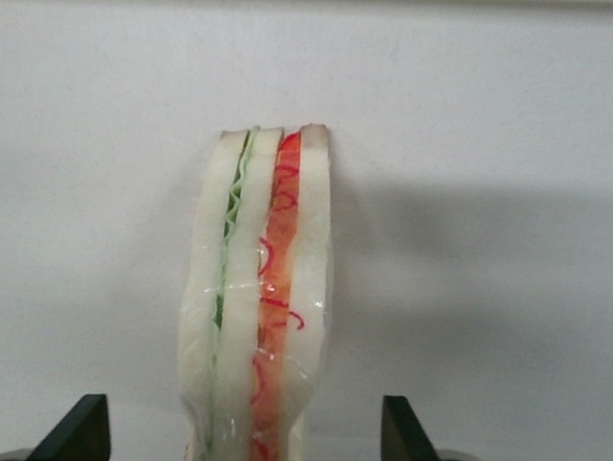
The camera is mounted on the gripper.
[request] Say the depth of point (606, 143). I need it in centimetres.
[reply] Looks like 20.2cm.
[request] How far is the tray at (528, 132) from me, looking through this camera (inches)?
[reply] Looks like 8.0in.
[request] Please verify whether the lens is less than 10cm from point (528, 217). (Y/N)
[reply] N
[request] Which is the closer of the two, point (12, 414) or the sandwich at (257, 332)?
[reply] Closer: the sandwich at (257, 332)
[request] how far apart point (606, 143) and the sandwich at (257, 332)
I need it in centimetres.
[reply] roughly 16.3cm
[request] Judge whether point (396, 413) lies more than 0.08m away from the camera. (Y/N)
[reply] Y
